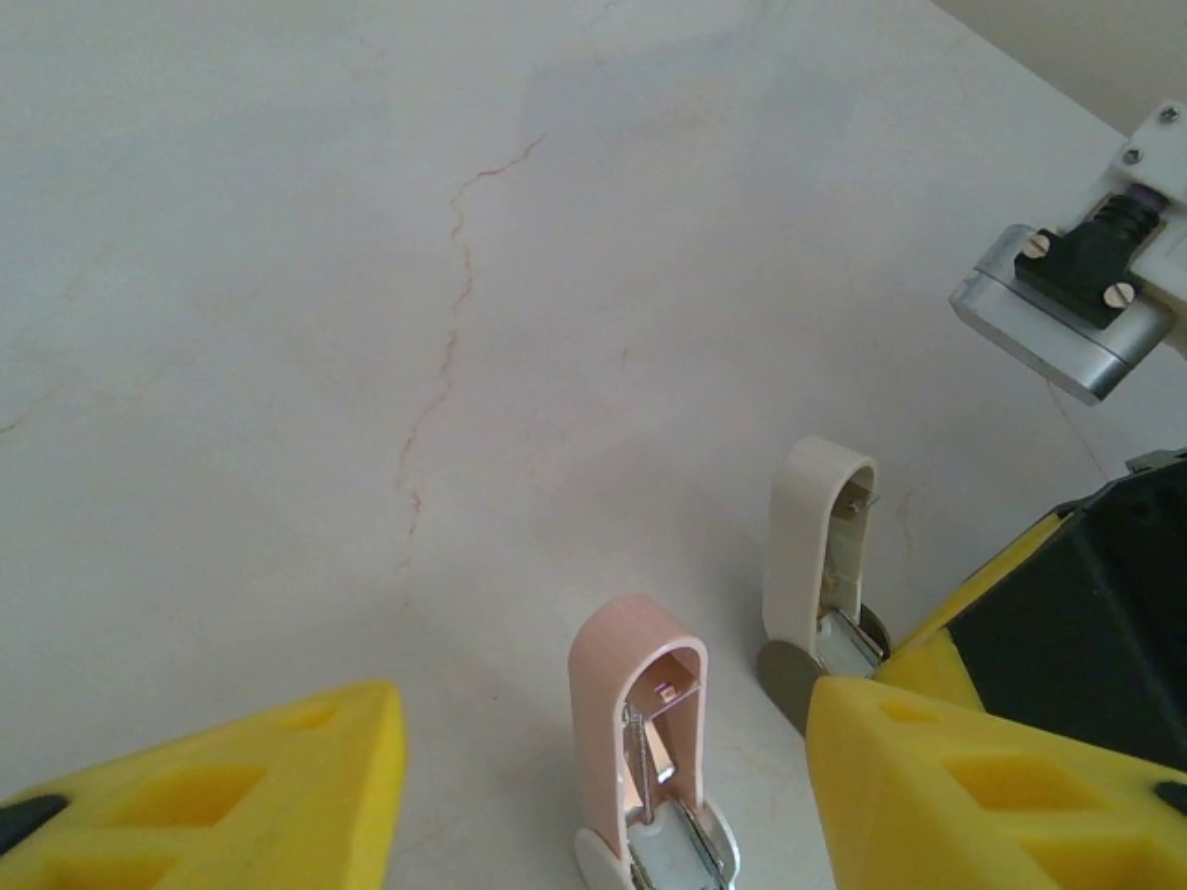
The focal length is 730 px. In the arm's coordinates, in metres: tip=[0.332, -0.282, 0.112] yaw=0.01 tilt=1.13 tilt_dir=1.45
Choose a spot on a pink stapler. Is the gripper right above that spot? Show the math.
Pink stapler: at (638, 733)
Where the gripper would land: (504, 843)
Error right in the image ~ 0.019 m
Error up in the image ~ 0.013 m
Image right, in the arm's axes = (cos(yaw), sin(yaw)) = (cos(0.01), sin(0.01)) = (1.000, 0.010)
Image up, in the arm's axes = (-sin(yaw), cos(yaw)) = (-0.010, 1.000)
Move = error right * image right + error up * image up = 0.019 * (1.000, 0.010) + 0.013 * (-0.010, 1.000) = (0.019, 0.013) m
New position = tip + move = (0.332, -0.282) + (0.019, 0.013) = (0.351, -0.269) m
Length of the move = sqrt(0.019**2 + 0.013**2) = 0.023 m
Lined up (within 0.02 m)? 0.023 >= 0.02, so no
